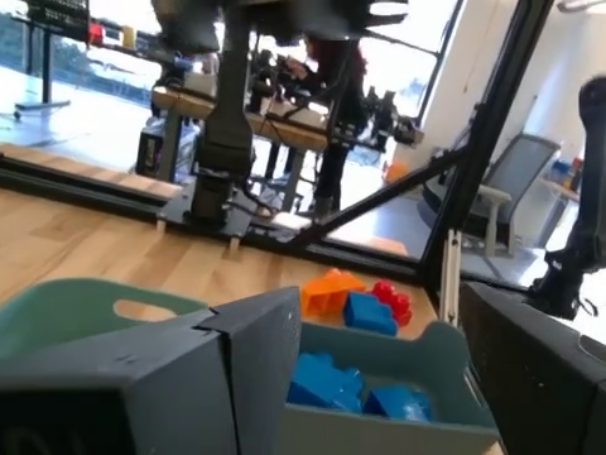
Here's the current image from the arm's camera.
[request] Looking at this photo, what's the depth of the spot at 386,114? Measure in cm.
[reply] 195.8 cm.
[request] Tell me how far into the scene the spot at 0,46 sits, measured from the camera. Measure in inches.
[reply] 153.3 in.
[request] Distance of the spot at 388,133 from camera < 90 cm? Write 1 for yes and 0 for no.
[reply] 0
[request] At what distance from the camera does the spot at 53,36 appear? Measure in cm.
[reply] 378.3 cm.
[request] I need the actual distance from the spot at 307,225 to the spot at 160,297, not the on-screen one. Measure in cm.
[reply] 33.6 cm.
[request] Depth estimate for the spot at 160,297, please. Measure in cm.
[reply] 33.6 cm.
